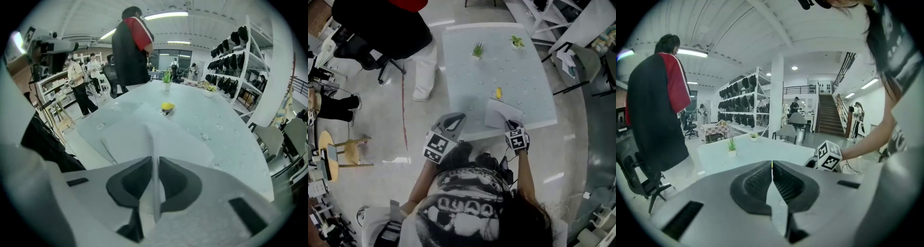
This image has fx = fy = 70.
[request] What distance is the point at (162, 91) from the camera at?
[reply] 39.6 cm.
[request] What is the depth value of the paper at (164, 139)?
[reply] 13.4 cm.
[request] From the viewpoint of this shot, is the point at (122, 87) under 48 cm away? (yes/no)
[reply] No.
[request] distance camera the stapler at (167, 107)
[reply] 19.8 cm.
[request] which of the point at (121, 134) and the point at (213, 117) does the camera see from farther away
[reply] The point at (213, 117).
[request] Estimate depth: the point at (108, 77).
[reply] 103.7 cm.
[request] what is distance between the stapler at (167, 107) and the paper at (164, 139)
[reply] 9.9 cm.
